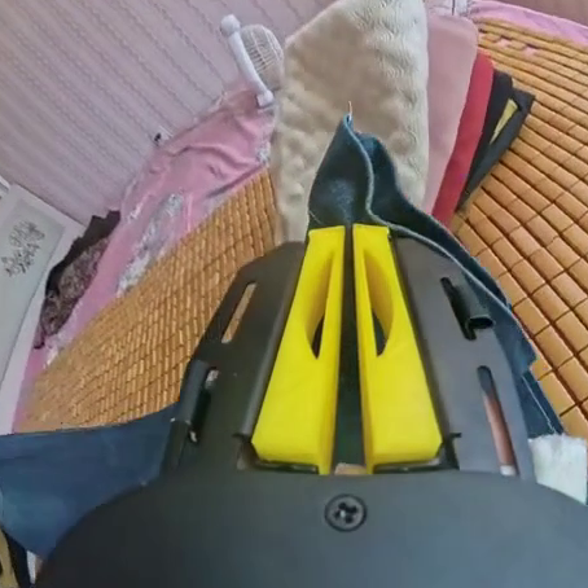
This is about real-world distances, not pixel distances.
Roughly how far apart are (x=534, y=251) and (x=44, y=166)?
2.373 meters

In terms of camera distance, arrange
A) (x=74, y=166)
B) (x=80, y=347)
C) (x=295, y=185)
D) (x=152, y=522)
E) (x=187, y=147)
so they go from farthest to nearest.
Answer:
(x=74, y=166) > (x=187, y=147) > (x=80, y=347) > (x=295, y=185) > (x=152, y=522)

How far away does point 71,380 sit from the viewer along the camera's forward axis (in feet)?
3.374

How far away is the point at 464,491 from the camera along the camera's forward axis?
0.162ft

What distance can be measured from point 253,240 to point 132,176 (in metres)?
1.604

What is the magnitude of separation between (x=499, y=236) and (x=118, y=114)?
1974 mm

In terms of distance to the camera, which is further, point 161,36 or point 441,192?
point 161,36

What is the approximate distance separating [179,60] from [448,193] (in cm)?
174.8

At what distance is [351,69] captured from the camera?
30.3 cm

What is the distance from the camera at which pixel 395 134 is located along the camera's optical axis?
0.286 metres

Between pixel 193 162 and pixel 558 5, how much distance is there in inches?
60.49

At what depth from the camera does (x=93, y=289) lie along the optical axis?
4.255 ft

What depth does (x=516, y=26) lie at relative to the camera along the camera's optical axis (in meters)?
0.501

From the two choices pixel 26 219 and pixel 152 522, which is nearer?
pixel 152 522

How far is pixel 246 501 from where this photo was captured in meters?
0.054

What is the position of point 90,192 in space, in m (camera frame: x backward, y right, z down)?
(-1.977, -1.248, -0.555)

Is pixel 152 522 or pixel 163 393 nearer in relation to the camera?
pixel 152 522

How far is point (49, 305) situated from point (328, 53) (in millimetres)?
1672

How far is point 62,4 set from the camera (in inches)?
47.65

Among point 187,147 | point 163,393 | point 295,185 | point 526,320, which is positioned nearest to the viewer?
point 526,320

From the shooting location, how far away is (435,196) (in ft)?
1.103

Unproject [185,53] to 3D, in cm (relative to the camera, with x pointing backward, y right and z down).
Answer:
(-151.9, -58.3, -115.1)

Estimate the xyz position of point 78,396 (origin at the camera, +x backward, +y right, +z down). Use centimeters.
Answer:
(-93.3, -60.6, 30.4)
